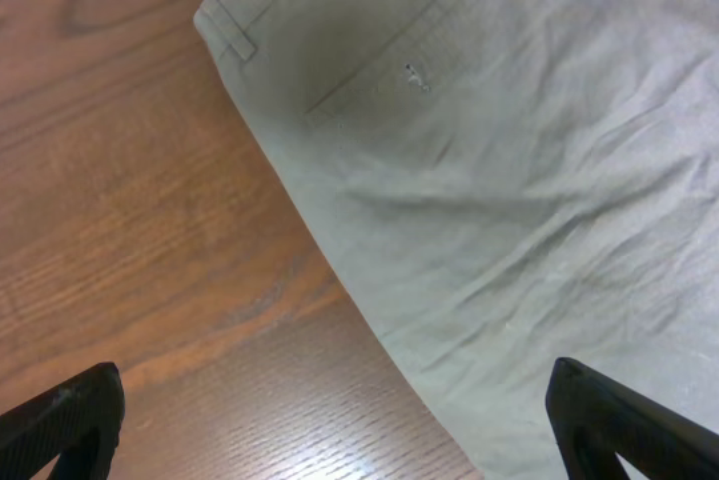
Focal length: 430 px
displacement to the grey garment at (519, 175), fingertip origin, gripper axes
Round it.
Right by 11 cm, up by 0 cm and forward by 17 cm.
